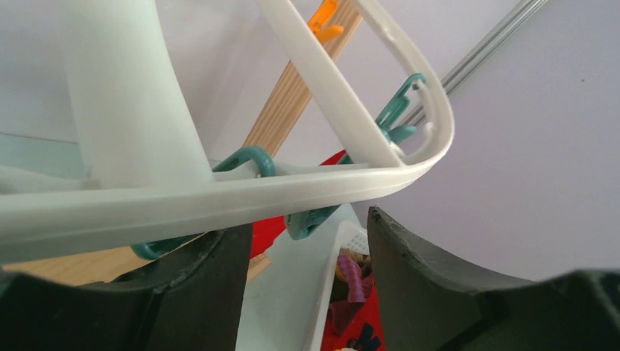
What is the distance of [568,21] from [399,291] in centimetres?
78.3

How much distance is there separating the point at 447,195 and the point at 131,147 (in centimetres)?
76.8

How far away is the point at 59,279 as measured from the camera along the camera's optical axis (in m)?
0.409

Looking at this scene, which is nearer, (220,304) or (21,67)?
(220,304)

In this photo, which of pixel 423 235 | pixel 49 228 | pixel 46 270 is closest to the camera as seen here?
pixel 49 228

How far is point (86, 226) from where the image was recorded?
0.071 metres

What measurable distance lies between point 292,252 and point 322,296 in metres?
0.174

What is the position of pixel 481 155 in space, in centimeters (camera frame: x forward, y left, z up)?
(71.5, -38.7, 4.5)

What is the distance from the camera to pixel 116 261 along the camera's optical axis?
1.508 ft

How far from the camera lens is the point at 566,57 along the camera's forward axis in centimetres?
61.2

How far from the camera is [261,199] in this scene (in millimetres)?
94

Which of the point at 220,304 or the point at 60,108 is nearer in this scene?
the point at 220,304

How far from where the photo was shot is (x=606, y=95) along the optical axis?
0.563 metres

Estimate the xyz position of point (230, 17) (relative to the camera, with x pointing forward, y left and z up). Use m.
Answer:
(0.473, 0.117, 0.233)

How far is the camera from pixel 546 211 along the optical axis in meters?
0.614

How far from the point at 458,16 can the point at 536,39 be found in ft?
0.575

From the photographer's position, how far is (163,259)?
0.090 meters

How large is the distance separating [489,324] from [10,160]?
62.8 cm

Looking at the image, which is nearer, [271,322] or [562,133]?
[271,322]

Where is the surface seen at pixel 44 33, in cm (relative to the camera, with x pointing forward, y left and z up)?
(40.5, 33.6, 18.0)

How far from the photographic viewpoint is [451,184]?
0.760 meters

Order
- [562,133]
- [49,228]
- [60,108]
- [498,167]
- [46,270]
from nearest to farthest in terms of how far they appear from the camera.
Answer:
[49,228] < [46,270] < [60,108] < [562,133] < [498,167]

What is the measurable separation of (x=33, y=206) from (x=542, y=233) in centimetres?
75.8
